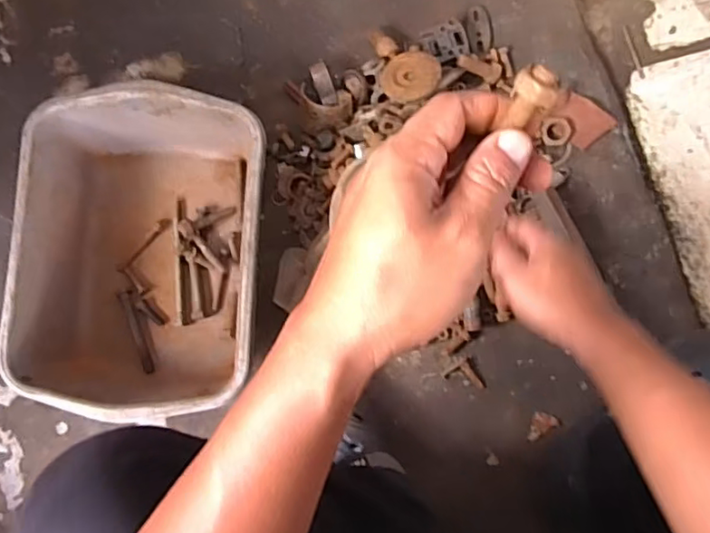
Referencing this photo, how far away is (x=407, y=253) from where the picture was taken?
22.7cm

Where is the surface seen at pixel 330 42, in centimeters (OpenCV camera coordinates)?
(-3.2, -28.3, 73.9)

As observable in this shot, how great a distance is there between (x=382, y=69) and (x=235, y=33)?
200 mm

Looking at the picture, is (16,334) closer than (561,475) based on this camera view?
Yes

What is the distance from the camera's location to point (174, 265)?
705 mm

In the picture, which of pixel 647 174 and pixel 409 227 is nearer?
pixel 409 227

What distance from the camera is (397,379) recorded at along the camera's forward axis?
694 millimetres

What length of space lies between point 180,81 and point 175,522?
620mm

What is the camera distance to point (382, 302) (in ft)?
0.748

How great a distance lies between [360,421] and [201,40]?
0.508 m

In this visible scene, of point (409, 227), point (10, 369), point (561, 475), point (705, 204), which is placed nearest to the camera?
point (409, 227)

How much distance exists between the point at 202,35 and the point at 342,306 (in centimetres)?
62.3

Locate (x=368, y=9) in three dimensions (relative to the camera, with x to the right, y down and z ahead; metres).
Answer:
(0.016, -0.326, 0.744)

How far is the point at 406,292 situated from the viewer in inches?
8.98

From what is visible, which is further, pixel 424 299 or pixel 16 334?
pixel 16 334

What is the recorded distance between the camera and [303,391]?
0.751 ft

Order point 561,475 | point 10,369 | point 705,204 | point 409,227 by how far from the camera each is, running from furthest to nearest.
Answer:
point 705,204, point 561,475, point 10,369, point 409,227

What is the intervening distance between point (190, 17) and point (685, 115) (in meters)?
0.633

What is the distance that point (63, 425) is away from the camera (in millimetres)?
697

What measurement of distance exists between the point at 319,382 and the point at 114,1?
2.325 feet

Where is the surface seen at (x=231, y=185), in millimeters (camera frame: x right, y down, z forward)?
(-153, -100, 719)

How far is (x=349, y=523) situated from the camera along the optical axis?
50.0 cm

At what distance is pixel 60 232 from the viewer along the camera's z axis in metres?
0.658
